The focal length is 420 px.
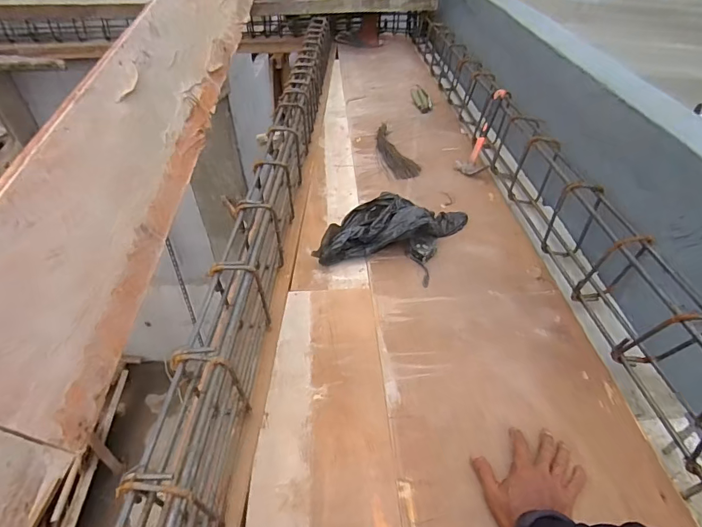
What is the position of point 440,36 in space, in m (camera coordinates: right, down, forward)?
(0.361, -0.915, 1.706)

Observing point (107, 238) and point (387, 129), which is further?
point (387, 129)

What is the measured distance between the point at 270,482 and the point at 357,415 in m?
0.17

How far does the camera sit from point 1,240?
0.60m

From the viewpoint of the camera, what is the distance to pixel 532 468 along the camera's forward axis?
0.60 meters

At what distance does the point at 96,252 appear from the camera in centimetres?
74.5

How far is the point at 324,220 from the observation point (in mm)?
1067

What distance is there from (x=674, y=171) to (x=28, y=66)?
7.735 feet

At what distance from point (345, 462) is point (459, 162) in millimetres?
885

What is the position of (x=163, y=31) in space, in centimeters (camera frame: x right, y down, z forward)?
(-51.5, -63.6, 115.9)

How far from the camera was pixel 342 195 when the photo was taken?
1.14 metres

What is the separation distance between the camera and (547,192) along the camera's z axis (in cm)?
105.6

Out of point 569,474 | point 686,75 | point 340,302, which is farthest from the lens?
point 686,75

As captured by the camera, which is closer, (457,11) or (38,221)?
(38,221)

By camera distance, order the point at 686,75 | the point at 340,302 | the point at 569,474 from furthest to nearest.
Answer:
1. the point at 686,75
2. the point at 340,302
3. the point at 569,474

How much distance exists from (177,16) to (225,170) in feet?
5.04

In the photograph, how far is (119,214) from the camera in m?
0.83

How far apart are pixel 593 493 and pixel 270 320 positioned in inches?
22.68

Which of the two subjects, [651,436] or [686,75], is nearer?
[651,436]

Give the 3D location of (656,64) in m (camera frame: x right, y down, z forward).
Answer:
(0.997, -0.650, 1.380)

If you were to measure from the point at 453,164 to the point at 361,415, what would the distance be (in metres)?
0.80

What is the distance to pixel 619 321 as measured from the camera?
800 millimetres

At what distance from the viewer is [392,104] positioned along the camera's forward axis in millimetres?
1535
